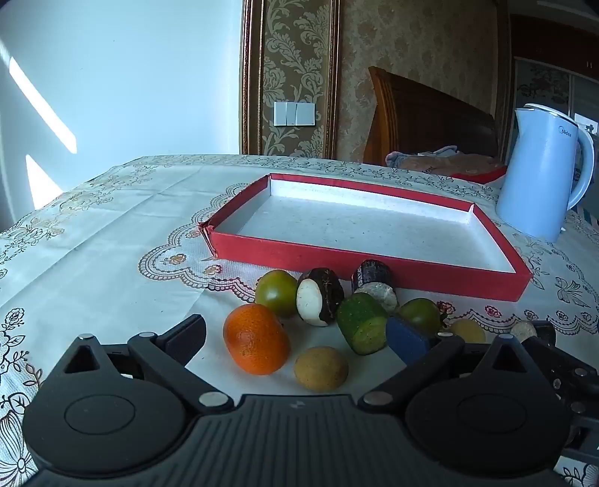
the green fruit seen at (x=276, y=292) camera range:
19.4 centimeters
Distance (the green fruit seen at (x=276, y=292), the wooden chair seen at (x=423, y=120)):
148.6 centimeters
depth reading for the wooden chair seen at (x=423, y=120):
128.7 centimeters
depth offset point (x=270, y=141) relative to point (x=158, y=102):
22.2 centimeters
